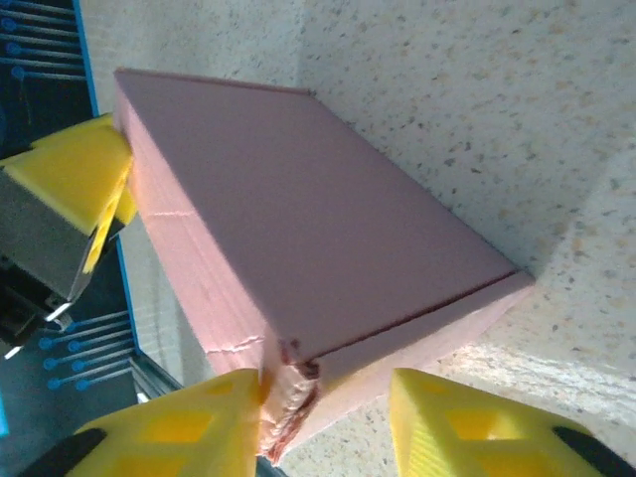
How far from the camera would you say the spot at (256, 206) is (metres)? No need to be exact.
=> The camera is 0.12 metres from the spot at (256, 206).
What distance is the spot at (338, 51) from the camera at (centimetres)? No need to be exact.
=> The spot at (338, 51) sits about 20 centimetres away.
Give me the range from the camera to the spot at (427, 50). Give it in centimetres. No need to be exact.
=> Close to 16 centimetres.
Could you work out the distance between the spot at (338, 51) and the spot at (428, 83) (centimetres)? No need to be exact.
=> Just about 6 centimetres.
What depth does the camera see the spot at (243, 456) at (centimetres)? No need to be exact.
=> The camera is 8 centimetres from the spot at (243, 456).
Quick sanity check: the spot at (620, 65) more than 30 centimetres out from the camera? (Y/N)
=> N.
